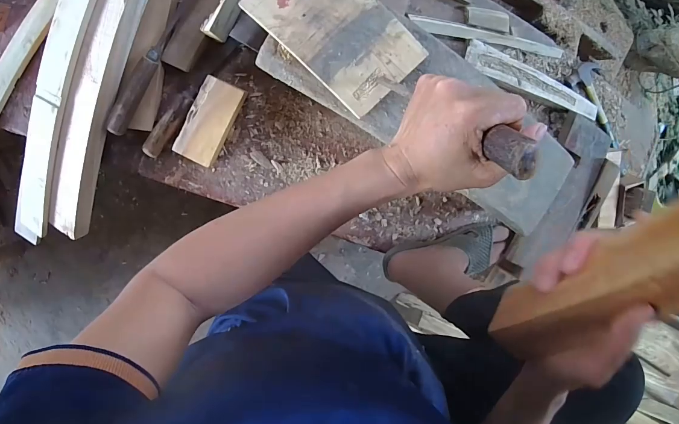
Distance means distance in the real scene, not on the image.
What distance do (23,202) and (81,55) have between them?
1.003 feet

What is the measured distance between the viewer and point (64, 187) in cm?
49.4

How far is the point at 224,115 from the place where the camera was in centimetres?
50.4

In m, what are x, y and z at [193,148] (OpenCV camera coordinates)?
(-0.216, -0.096, 0.519)

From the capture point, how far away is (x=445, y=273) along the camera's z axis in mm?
546

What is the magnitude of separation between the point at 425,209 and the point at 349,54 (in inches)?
12.75

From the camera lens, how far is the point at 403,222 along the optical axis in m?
0.630

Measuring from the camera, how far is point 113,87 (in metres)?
0.458

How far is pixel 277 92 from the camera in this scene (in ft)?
1.781

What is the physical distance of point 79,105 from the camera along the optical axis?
1.456 ft

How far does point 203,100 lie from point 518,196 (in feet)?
1.542

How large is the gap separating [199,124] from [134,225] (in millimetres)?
881

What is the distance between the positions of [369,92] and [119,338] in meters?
0.348

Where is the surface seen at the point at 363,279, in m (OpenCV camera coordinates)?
(0.086, 0.240, 1.319)

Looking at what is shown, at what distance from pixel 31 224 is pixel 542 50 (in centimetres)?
98.4

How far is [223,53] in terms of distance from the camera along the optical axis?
502 mm

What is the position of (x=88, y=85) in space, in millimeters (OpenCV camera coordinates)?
(-364, -189, 430)

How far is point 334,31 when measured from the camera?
1.248 feet
